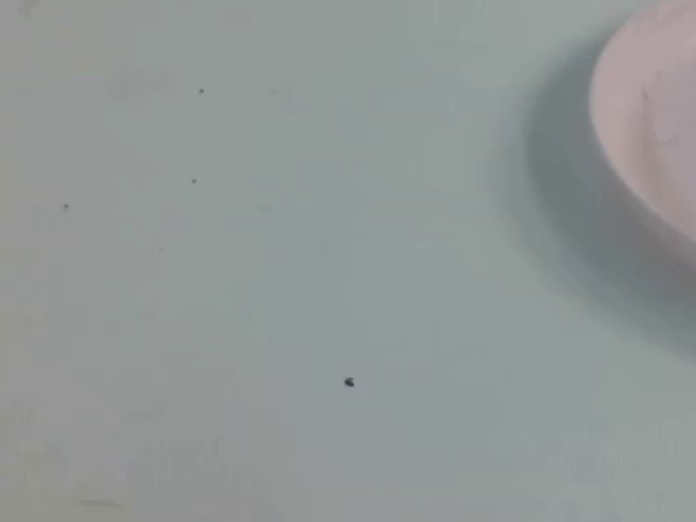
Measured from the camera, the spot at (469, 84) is 15.4 inches away.
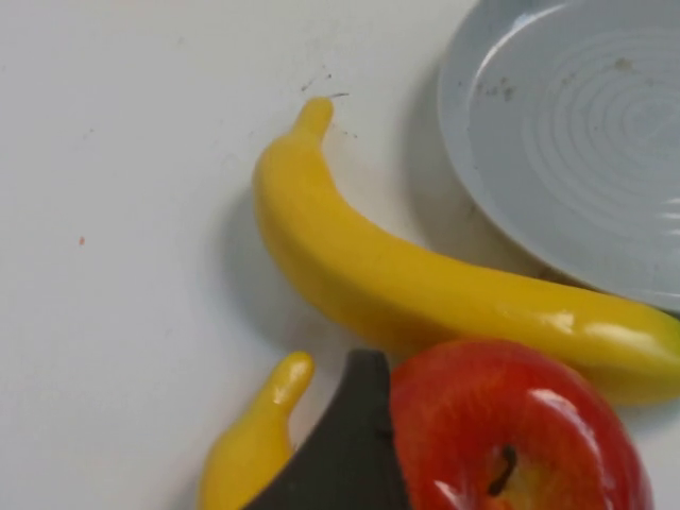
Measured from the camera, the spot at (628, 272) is 9.8 inches away.
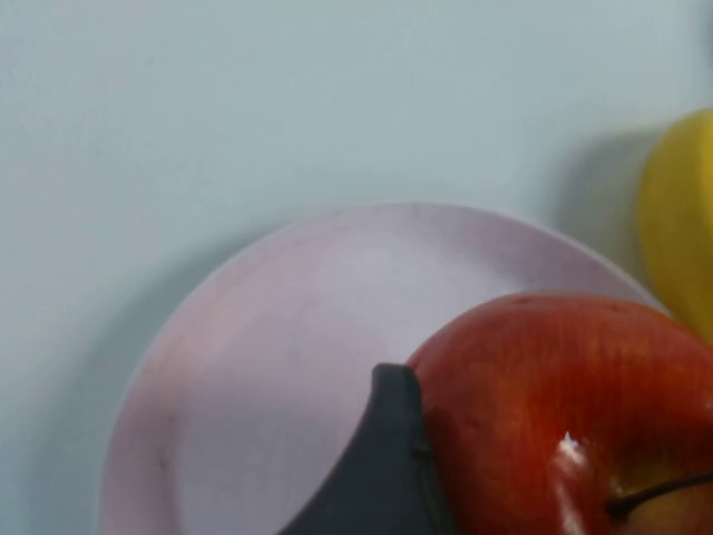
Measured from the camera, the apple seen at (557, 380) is 4.2 inches away.
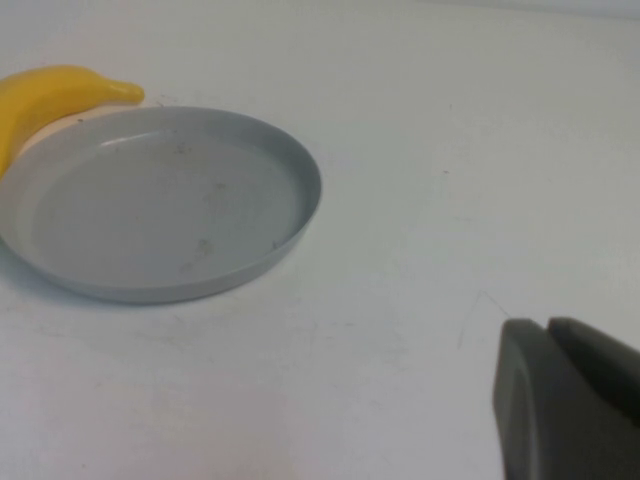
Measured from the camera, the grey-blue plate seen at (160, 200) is 14.3 inches away.
